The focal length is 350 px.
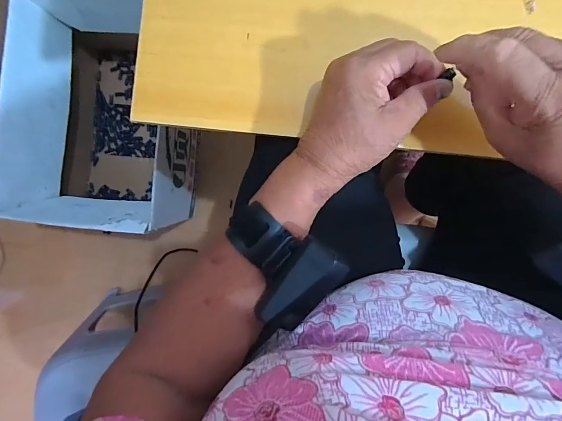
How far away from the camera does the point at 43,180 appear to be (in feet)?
2.114

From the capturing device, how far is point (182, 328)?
0.256m

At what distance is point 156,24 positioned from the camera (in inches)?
12.10

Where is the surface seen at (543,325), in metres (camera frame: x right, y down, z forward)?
(0.194, 0.084, 0.284)

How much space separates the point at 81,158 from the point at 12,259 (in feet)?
1.113

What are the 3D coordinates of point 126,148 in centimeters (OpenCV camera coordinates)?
(-37.5, -15.4, 81.6)

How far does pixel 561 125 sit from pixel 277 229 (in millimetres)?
182

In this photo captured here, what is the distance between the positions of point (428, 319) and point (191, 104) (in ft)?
0.862

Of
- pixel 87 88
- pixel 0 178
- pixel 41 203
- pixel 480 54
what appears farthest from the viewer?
pixel 87 88

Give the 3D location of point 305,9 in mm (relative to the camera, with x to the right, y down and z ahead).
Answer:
(21, -186, 310)

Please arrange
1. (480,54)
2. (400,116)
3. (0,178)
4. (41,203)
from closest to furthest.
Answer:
(480,54) → (400,116) → (0,178) → (41,203)

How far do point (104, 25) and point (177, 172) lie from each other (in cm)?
31.7

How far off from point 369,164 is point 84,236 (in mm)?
793

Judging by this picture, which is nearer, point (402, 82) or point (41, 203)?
point (402, 82)

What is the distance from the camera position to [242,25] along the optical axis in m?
0.311

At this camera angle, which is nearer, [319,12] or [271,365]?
[271,365]

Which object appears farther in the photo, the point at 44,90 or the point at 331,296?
the point at 44,90

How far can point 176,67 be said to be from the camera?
12.25 inches

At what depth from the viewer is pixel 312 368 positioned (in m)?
0.207

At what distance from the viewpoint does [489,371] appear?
0.696ft

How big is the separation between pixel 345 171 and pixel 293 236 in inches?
2.52

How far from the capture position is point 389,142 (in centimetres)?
26.0

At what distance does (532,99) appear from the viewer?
202 mm
